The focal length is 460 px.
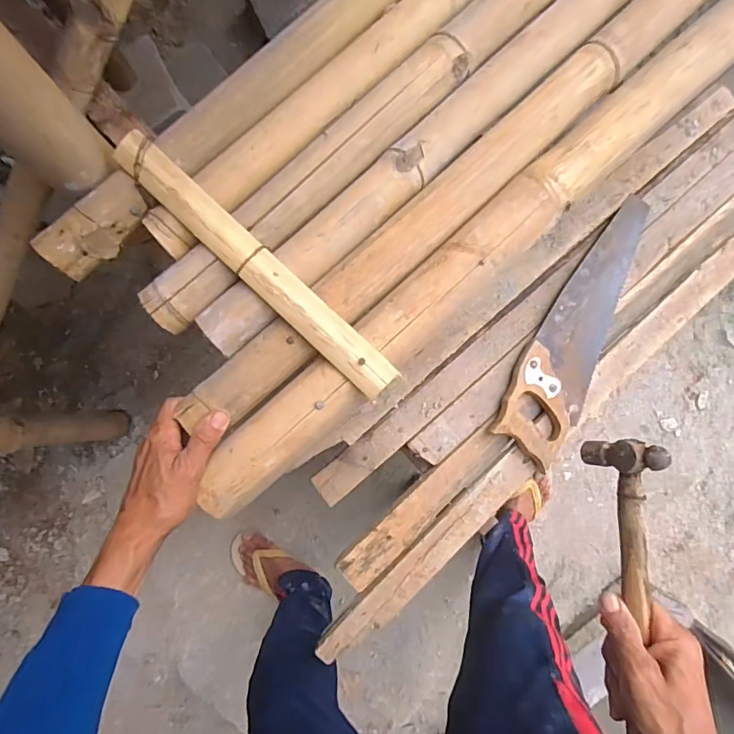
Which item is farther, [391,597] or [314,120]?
[391,597]

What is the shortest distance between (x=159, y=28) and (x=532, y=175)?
1.421 metres

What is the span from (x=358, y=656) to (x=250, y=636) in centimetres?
26.1

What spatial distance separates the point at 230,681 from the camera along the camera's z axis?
1078 mm

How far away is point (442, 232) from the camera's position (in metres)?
0.450

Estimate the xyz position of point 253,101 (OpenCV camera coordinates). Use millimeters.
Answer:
(-112, -261, 455)

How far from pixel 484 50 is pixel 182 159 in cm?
31.9

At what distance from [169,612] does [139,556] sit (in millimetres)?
894

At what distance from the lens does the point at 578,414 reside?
0.732m

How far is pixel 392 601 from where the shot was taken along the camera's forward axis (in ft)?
2.336

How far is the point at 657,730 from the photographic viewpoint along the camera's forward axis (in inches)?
13.62

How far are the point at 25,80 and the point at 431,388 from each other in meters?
0.596

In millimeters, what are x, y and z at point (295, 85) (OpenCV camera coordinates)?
(-71, -279, 460)

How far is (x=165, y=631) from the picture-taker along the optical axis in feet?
3.713

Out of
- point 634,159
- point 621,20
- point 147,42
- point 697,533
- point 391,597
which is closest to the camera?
point 621,20

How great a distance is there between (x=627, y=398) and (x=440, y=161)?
3.276 ft

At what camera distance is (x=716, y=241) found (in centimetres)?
79.9

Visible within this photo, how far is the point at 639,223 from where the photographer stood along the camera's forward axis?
0.777 m

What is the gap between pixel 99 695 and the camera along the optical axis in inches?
13.63

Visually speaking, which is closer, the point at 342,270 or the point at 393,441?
the point at 342,270

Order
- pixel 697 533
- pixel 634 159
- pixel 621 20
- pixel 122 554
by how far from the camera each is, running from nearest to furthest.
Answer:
pixel 122 554
pixel 621 20
pixel 634 159
pixel 697 533

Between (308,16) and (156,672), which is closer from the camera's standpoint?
(308,16)

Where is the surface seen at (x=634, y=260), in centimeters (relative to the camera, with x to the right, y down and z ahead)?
(44.5, -17.7, 77.2)
